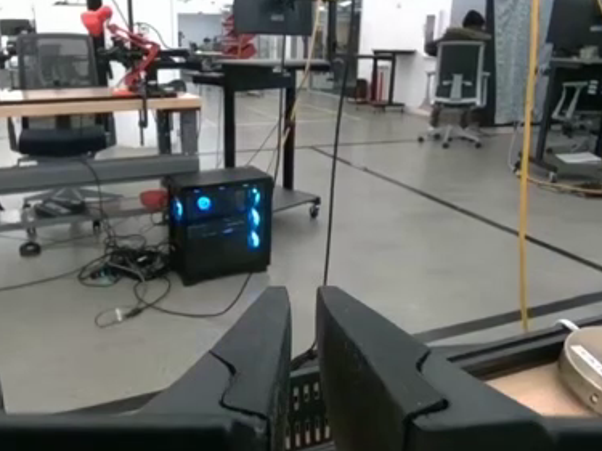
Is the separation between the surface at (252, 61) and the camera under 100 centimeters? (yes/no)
no
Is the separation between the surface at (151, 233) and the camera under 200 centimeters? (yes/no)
no
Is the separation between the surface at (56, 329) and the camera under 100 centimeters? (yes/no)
no
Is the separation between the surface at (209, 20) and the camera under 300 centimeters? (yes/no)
no
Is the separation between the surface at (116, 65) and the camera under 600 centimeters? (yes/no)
yes
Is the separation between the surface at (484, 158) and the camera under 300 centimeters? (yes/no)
no
